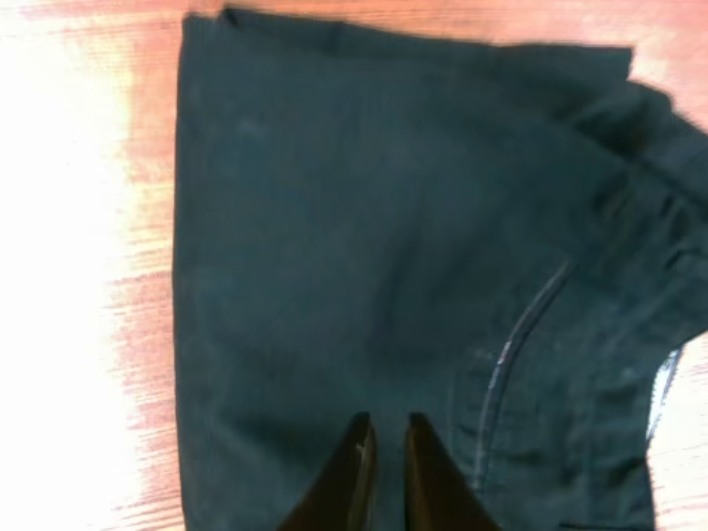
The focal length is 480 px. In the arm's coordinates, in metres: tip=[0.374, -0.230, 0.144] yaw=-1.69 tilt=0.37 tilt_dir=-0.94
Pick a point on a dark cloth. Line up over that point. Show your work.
Dark cloth: at (457, 248)
Going straight down, the gripper lands at: (311, 280)
Gap right in the picture ~ 0.073 m
Gap up in the picture ~ 0.013 m
Picture right, in the arm's axes = (cos(yaw), sin(yaw)) = (cos(-1.69), sin(-1.69)) = (-0.119, -0.993)
Picture up, in the arm's axes = (-sin(yaw), cos(yaw)) = (0.993, -0.119)
Move = gap right * picture right + gap up * picture up = 0.073 * (-0.119, -0.993) + 0.013 * (0.993, -0.119) = (0.004, -0.074) m
Goal = tip + move = (0.374, -0.230) + (0.004, -0.074) = (0.378, -0.304) m
Distance to move = sqrt(0.004**2 + (-0.074)**2) = 0.074 m
Lined up before moving (within 0.02 m)? 0.074 >= 0.02, so no
